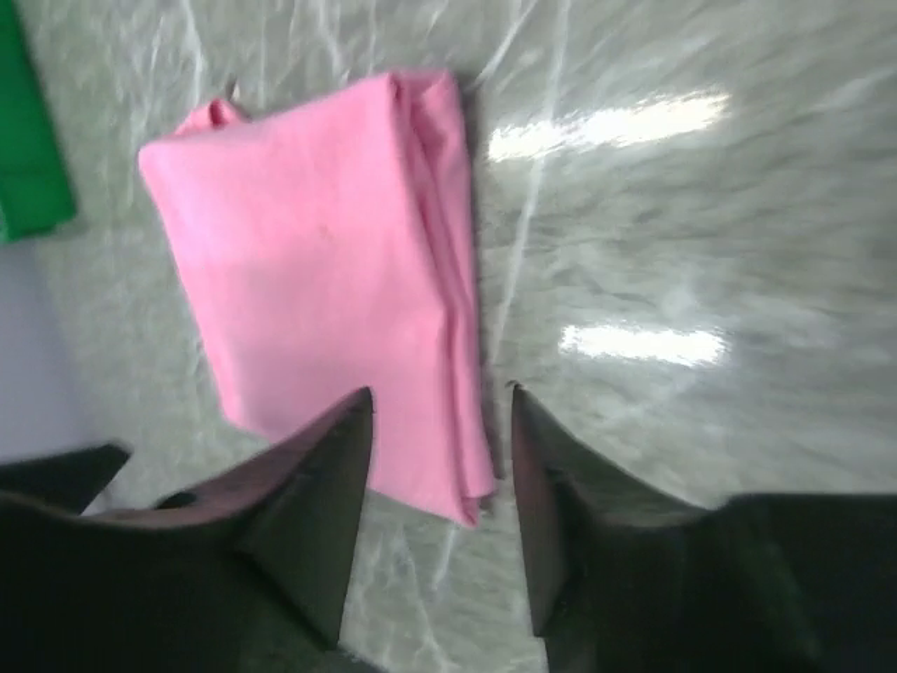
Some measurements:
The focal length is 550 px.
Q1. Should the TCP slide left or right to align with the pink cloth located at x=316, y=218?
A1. Left.

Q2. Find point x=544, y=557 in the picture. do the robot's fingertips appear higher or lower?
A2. Higher.

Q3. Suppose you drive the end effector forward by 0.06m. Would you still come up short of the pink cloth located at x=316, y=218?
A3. Yes.

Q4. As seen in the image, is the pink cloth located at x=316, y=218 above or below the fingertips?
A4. Above.

